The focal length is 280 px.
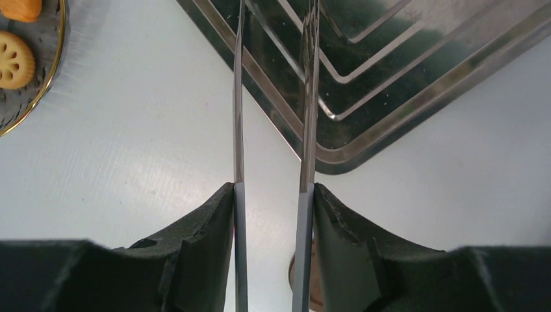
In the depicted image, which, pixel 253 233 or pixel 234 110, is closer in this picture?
pixel 234 110

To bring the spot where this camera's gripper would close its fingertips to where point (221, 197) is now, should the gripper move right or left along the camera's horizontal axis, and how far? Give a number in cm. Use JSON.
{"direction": "left", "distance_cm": 2.2}

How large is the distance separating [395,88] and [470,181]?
0.112 meters

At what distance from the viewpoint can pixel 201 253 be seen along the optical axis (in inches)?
3.04

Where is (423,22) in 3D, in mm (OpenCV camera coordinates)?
(116, -106, 220)

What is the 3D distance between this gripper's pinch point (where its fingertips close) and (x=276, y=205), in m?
0.118

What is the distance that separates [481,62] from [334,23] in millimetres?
123

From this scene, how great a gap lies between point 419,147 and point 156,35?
0.244m

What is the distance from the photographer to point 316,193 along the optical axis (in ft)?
0.430

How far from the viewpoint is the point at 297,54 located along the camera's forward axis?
0.230m

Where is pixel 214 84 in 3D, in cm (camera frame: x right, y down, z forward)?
(-5.4, -6.1, 23.8)

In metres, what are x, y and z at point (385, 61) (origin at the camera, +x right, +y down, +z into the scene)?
(0.088, -0.078, 0.228)

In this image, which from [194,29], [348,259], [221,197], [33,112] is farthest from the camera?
[33,112]

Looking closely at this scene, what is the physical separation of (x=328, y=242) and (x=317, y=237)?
26 millimetres

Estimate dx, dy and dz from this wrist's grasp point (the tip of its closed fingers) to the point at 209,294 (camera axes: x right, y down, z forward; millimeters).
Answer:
(-20, 26, -63)

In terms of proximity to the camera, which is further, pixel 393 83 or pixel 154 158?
pixel 154 158

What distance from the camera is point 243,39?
0.747 ft

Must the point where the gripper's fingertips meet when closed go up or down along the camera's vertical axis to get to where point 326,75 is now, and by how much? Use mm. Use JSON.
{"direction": "up", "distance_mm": 84}

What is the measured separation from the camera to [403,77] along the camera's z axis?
231 millimetres

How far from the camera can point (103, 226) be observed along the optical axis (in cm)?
27.5

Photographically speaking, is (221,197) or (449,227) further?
(449,227)

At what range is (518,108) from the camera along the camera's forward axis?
235 millimetres

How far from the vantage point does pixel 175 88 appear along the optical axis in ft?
0.787

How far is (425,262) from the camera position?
0.137 feet

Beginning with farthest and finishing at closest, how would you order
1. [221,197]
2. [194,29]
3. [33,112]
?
[33,112] → [194,29] → [221,197]

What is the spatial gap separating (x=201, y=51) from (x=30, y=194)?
0.718ft

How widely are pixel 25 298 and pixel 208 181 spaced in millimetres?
233
